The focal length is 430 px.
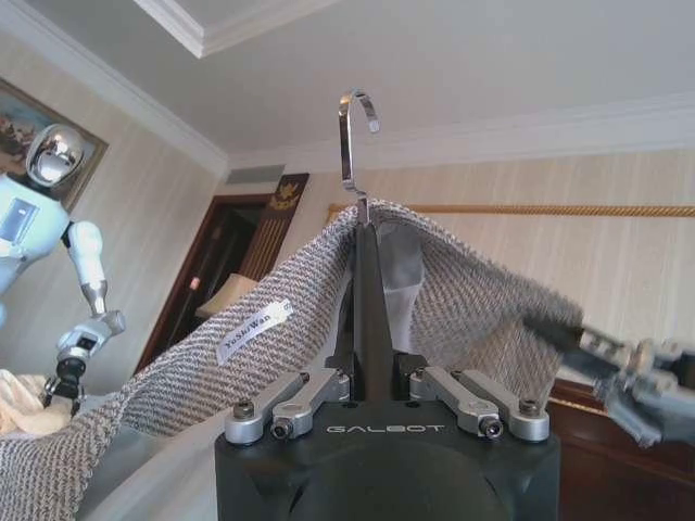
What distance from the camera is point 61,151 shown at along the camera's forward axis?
56.52 inches

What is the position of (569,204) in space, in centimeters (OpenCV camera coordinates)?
(102.6, -29.0, 199.0)

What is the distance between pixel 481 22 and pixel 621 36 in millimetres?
551

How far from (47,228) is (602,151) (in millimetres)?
2334

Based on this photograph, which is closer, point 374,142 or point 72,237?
point 72,237

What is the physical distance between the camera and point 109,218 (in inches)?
130.16

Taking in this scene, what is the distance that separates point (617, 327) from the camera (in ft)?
5.525

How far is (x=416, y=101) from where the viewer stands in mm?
2456

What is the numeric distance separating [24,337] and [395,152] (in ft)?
9.352

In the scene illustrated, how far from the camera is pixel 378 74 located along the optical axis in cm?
234.1

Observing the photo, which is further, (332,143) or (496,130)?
(332,143)

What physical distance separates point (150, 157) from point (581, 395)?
3441mm

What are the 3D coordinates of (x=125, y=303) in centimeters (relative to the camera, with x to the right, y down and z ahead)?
(-181.6, 29.7, 344.4)

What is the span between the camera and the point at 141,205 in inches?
137.16

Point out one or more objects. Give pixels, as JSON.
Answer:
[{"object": "jacket", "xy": [467, 305]}, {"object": "black clothes hanger", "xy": [369, 315]}]

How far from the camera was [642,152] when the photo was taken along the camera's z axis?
189.6cm

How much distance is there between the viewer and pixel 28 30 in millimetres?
2822

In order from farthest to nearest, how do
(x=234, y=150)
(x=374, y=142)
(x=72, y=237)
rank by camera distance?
1. (x=234, y=150)
2. (x=374, y=142)
3. (x=72, y=237)
